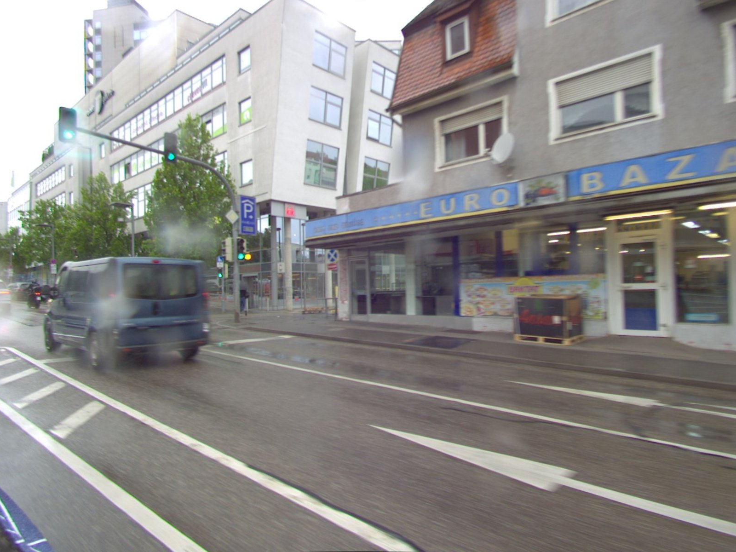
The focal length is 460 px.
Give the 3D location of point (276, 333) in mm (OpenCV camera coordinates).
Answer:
(-2740, 1672, 13717)

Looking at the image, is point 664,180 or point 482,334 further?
point 482,334

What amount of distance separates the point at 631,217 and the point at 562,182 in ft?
6.08

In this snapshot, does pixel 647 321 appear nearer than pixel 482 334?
Yes

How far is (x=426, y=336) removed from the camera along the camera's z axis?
37.6ft

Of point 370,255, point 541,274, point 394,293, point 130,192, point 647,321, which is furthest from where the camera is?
point 130,192

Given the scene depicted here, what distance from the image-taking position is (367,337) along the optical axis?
1167 centimetres

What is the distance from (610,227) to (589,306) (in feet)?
5.73

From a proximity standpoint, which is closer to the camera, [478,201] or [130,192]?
[478,201]

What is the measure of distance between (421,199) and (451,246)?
188cm

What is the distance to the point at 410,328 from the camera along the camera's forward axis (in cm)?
1317

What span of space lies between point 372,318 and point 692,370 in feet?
27.8

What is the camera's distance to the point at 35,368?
799cm

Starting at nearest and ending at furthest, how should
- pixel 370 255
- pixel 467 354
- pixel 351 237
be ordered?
pixel 467 354 → pixel 351 237 → pixel 370 255

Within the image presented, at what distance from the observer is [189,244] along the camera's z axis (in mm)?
27839

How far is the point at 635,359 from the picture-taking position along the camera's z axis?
9645 mm

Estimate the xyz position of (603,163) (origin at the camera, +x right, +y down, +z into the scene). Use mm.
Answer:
(4514, -2096, 8831)

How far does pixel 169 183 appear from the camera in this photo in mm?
27364

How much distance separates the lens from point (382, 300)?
56.5 feet

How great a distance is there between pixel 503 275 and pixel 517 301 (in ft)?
7.59

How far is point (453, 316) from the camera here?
12.9 meters

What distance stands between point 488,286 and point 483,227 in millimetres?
1675

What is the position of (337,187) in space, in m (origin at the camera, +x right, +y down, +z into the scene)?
(-2.28, -6.40, 34.13)
